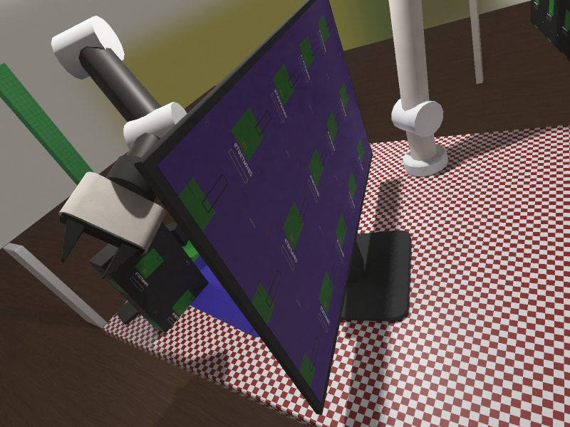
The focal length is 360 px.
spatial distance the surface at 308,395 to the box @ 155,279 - 47 cm
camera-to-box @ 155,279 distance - 76 cm
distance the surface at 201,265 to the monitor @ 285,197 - 59 cm
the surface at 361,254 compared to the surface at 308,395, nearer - the surface at 308,395
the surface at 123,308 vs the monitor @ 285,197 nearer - the monitor @ 285,197
